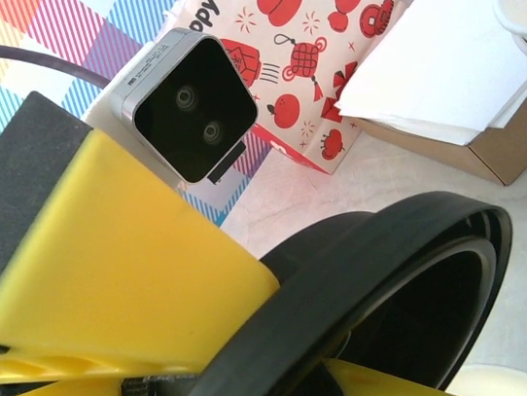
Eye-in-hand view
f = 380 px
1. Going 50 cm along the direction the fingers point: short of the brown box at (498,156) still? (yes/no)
no
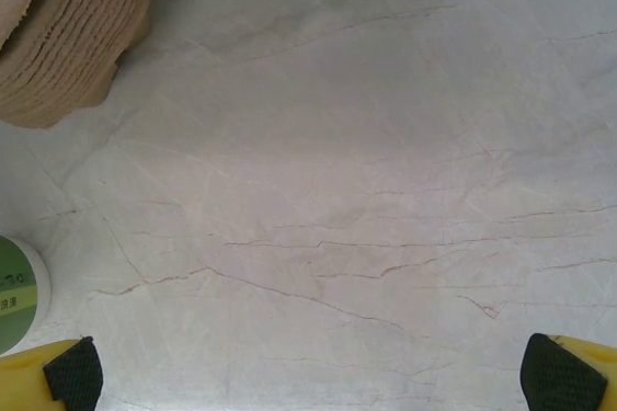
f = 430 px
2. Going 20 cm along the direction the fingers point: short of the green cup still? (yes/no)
no
